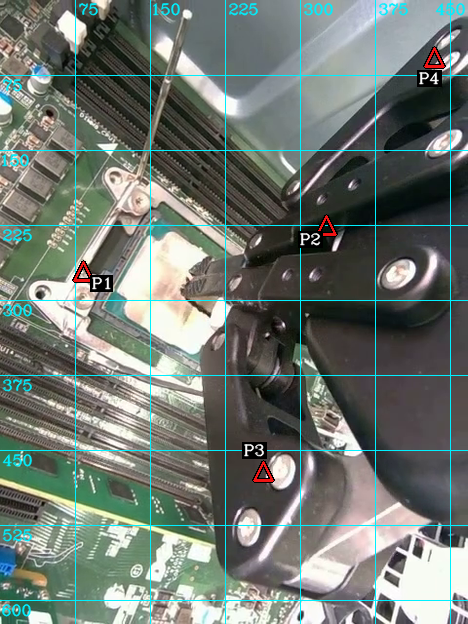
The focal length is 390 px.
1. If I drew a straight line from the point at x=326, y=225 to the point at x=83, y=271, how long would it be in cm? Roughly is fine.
The vector from the point at x=326, y=225 to the point at x=83, y=271 has a length of 10 centimeters.
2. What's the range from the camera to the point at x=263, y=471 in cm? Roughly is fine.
The depth at the point at x=263, y=471 is 7 centimeters.
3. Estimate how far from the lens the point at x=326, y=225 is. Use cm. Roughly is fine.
The point at x=326, y=225 lies at roughly 9 centimeters from the camera.
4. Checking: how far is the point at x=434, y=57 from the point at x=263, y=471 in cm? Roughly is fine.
The distance separating the point at x=434, y=57 and the point at x=263, y=471 is roughly 10 centimeters.
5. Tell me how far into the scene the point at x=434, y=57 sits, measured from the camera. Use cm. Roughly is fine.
Judging by eye, the point at x=434, y=57 is 8 centimeters from the camera.
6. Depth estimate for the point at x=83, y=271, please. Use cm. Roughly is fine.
From where the picture was taken, the point at x=83, y=271 is about 15 centimeters away.
